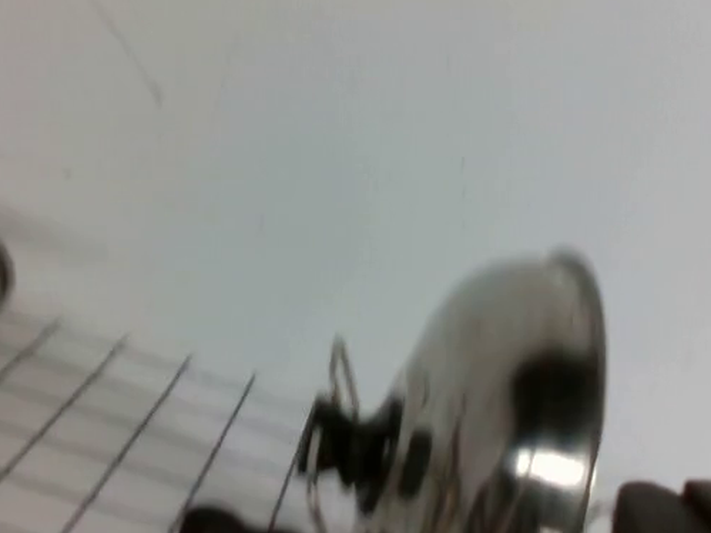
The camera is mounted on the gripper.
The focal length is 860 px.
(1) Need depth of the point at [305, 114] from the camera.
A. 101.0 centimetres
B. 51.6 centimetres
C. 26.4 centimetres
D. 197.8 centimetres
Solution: B
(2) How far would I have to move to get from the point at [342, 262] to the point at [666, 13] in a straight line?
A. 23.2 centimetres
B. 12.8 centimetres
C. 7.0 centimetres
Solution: A
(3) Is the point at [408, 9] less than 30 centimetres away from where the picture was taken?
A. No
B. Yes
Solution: A
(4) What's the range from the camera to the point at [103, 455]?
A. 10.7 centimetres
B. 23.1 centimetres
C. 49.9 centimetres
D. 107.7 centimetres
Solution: C
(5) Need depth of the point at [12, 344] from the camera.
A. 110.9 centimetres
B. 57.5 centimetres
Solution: B
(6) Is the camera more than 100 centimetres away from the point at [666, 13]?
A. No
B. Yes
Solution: A
